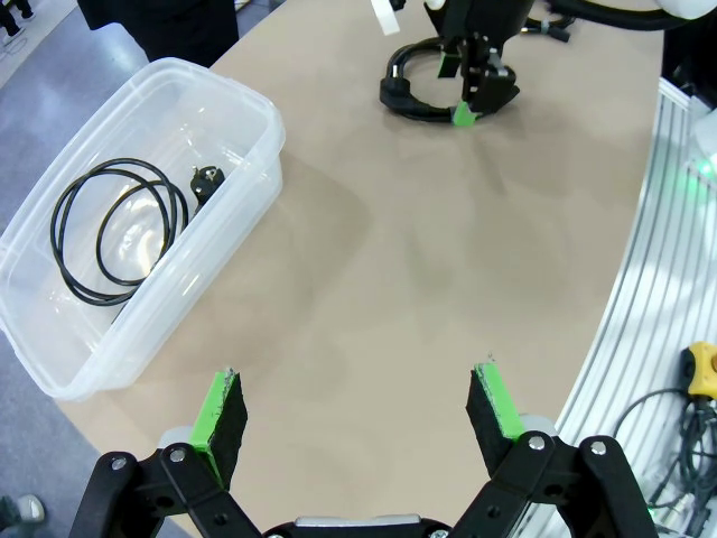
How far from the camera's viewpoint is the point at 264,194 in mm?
397

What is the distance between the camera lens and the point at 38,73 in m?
1.836

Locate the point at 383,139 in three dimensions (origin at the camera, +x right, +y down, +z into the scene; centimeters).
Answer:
(3.1, -15.9, 45.3)

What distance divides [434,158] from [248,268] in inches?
9.41

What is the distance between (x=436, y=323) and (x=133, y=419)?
0.332 metres

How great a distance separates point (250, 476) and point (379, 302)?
8.43 inches

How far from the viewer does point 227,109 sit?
1.227 feet

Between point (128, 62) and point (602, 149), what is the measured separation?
7.490ft

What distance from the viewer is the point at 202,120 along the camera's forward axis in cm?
42.6

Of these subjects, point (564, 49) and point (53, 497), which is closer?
point (564, 49)

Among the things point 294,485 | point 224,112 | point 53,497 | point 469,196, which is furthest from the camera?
point 53,497

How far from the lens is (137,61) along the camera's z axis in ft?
5.745

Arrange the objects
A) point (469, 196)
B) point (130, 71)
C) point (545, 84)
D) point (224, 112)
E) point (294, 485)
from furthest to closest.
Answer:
point (130, 71)
point (545, 84)
point (469, 196)
point (224, 112)
point (294, 485)

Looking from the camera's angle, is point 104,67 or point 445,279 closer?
point 445,279

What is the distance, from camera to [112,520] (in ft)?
0.222

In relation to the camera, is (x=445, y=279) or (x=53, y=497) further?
(x=53, y=497)

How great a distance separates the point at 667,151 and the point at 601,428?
551mm

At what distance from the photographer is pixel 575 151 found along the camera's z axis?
0.443 metres

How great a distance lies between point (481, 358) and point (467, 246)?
0.116 metres

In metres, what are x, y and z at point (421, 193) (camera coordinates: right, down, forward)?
(0.070, -0.090, 0.431)

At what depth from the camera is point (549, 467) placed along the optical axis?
0.088 m

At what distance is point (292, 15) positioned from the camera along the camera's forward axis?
53.4 cm

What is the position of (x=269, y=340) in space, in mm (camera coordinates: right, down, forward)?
(-86, 62, 390)
